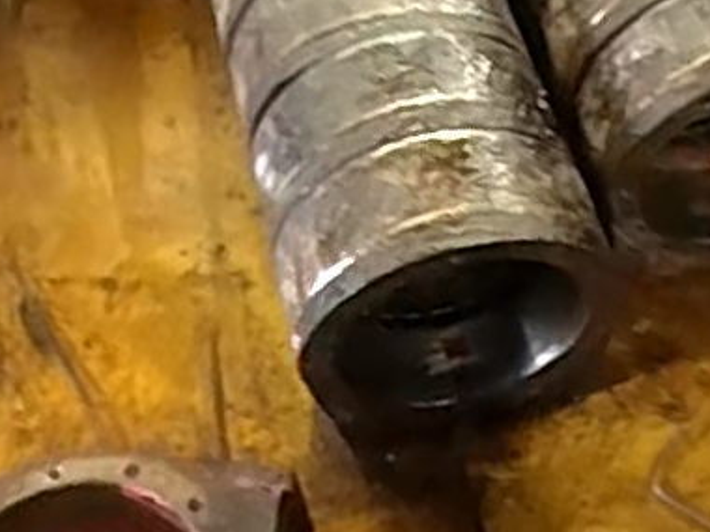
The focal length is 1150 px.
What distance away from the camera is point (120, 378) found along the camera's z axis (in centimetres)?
93.4

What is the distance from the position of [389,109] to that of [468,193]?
0.269 feet

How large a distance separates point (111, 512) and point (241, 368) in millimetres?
155

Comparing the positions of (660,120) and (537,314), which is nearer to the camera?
(660,120)

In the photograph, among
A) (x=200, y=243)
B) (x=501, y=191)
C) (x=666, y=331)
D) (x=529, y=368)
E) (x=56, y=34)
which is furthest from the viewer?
(x=56, y=34)

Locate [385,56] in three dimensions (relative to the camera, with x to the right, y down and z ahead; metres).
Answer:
(0.021, -0.140, 0.779)

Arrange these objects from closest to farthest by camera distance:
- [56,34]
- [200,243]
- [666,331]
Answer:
[666,331], [200,243], [56,34]

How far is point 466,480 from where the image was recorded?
0.852 m

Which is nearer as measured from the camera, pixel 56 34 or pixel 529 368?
pixel 529 368

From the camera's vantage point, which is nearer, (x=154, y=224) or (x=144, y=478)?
(x=144, y=478)

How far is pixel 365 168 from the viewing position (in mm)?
734

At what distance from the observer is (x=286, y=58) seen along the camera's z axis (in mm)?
817

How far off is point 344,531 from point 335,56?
341 millimetres

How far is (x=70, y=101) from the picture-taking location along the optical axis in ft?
3.536

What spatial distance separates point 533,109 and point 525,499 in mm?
286

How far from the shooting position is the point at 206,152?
1044mm

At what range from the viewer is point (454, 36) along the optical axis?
0.796 meters

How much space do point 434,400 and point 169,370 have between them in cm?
22.7

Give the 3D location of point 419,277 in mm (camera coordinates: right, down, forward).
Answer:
(49, 8, 872)

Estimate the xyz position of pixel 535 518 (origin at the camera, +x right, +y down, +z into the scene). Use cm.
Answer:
(13.1, 18.5, 83.4)

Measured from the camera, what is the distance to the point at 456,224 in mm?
703

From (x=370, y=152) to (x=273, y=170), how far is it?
91mm

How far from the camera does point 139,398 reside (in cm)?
92.6
